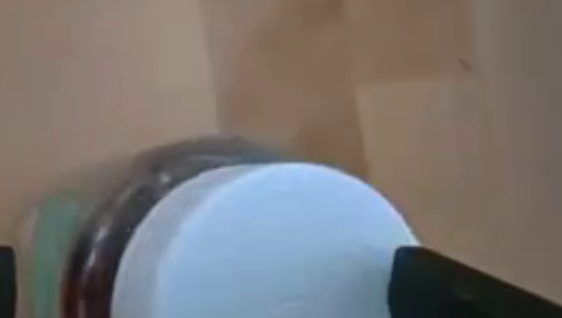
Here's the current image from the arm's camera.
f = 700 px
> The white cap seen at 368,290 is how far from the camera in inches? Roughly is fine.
4
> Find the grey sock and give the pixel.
not in the image
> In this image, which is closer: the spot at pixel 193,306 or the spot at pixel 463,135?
spot at pixel 193,306
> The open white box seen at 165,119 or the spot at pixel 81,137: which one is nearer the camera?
no open white box in view
